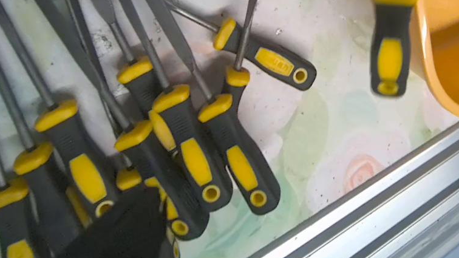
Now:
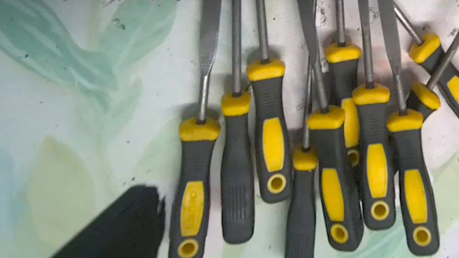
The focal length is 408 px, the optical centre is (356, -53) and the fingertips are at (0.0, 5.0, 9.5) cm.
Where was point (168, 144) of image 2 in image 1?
out of view
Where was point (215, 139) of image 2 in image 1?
[24, 197]
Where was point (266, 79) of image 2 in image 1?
[57, 124]
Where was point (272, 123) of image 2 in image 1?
[80, 160]
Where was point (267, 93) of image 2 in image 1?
[63, 136]
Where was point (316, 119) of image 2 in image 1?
[122, 141]
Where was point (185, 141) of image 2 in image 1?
out of view
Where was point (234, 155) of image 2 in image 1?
[48, 204]
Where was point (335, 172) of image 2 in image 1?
[155, 179]
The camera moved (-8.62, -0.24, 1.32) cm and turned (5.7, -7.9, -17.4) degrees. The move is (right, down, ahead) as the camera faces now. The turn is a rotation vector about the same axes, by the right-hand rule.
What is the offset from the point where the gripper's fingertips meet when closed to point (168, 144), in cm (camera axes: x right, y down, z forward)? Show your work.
Same point in image 1: out of view, so can't triangulate
Depth ≈ 18.1 cm
Right of the camera ≈ -8.3 cm
Down from the camera ≈ 8.1 cm
Offset = (right, down, depth) - fingertips = (-8.3, 8.1, 18.1) - (0.0, 5.0, 9.5) = (-8.3, 3.1, 8.6) cm
Is that point where the fingertips would close? no
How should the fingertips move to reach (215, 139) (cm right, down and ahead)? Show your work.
Same point in image 1: (24, 197)
Lens distortion: small
With the camera's turn undone = (24, 197) rotated by (-5.7, 7.9, 17.4) degrees = (35, 125)
Parallax in x = 35 - 215 = -180 px
Pixels from centre = 35 - 356 = -321 px
Depth = (focal length · move right - pixels from centre · move ahead) / parallax = (408 · (-8.62) - (-321) · 1.32) / (-180) = (-3516.96 - (-423.72)) / (-180) = -3093.24 / (-180) = 17.2 cm
Right of the camera ≈ -5.9 cm
Down from the camera ≈ 7.5 cm
Offset = (right, down, depth) - fingertips = (-5.9, 7.5, 17.2) - (0.0, 5.0, 9.5) = (-5.9, 2.5, 7.7) cm
Is that point where the fingertips would close? no
